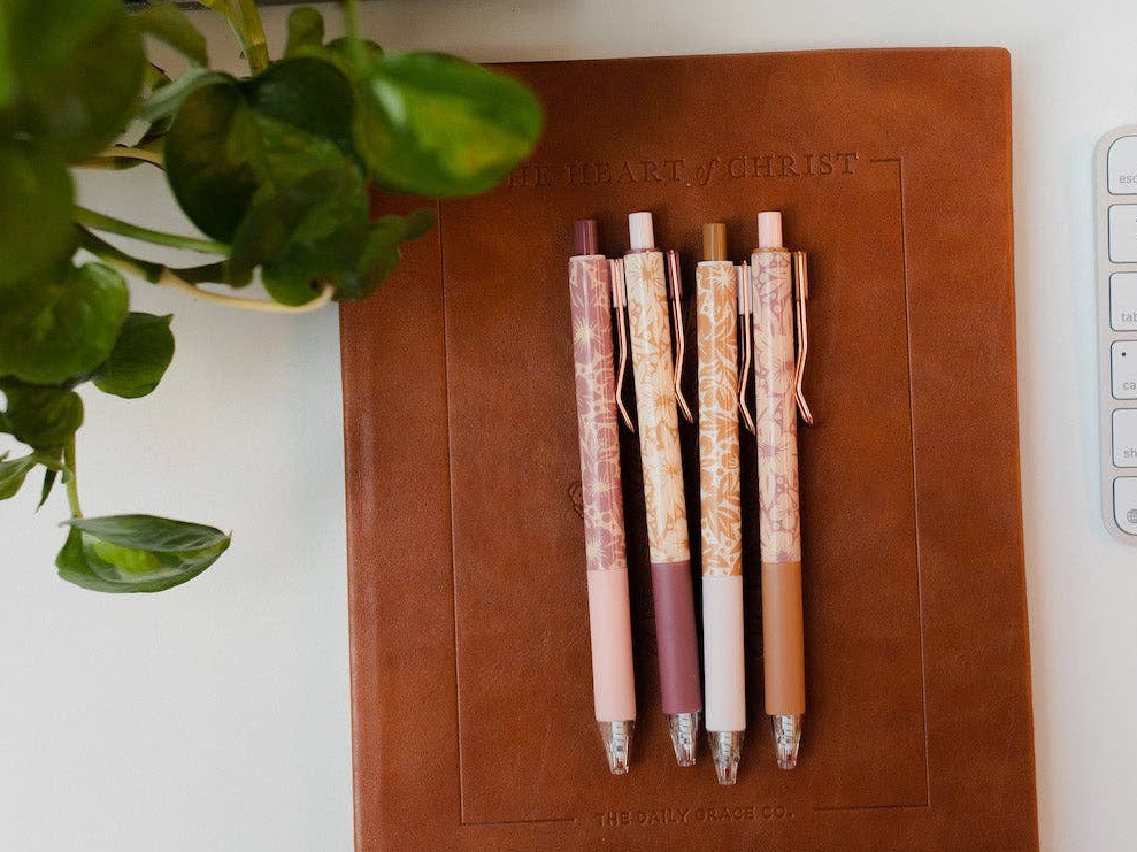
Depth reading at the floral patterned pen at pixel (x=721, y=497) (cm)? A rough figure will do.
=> 43 centimetres.
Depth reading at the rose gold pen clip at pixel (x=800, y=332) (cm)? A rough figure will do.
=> 44 centimetres.
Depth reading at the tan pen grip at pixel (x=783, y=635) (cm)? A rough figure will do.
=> 43 centimetres.
